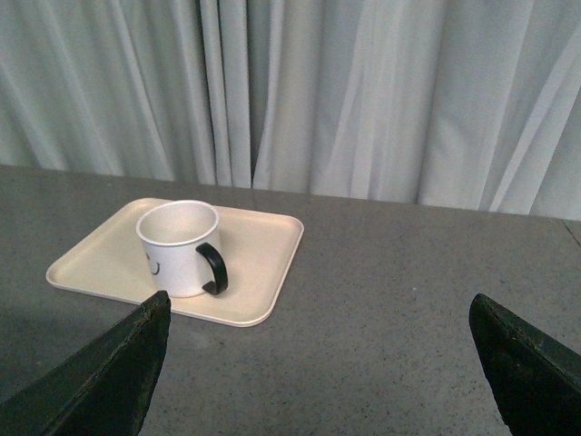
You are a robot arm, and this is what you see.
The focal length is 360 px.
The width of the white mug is 86 mm.
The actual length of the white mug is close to 122 mm.
